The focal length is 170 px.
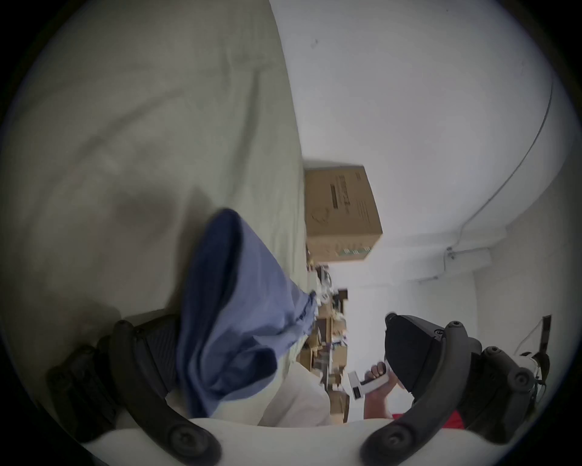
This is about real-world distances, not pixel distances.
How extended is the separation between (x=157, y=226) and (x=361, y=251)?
4.185 feet

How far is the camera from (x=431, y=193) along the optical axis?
4.552ft

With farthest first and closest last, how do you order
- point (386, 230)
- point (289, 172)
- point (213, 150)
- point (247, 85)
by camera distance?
point (386, 230) > point (289, 172) > point (247, 85) > point (213, 150)

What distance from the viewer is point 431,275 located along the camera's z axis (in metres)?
2.73

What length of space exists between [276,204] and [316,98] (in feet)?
2.70

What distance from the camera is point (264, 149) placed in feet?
0.97

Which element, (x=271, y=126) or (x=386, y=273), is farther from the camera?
(x=386, y=273)

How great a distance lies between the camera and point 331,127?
3.123 feet

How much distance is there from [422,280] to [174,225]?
391.4 cm

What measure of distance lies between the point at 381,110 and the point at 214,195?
1.15 metres

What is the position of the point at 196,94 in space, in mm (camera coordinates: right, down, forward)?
(-76, -112, 95)

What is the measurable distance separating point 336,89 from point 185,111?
1005 millimetres

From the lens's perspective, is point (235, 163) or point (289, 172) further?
point (289, 172)

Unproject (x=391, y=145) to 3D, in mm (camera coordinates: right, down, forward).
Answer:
(727, -640, 1013)

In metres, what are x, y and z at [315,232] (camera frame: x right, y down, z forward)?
(0.145, -0.006, 1.045)

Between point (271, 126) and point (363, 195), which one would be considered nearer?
point (271, 126)

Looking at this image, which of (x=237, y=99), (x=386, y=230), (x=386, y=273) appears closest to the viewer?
(x=237, y=99)

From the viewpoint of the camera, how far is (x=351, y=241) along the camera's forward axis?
3.462 feet

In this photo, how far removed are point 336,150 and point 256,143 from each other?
105.1 centimetres

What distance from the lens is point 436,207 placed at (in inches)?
61.87

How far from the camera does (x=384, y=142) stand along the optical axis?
3.269 feet

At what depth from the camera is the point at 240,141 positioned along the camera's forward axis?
0.623 feet

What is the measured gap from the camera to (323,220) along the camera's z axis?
1.08 metres
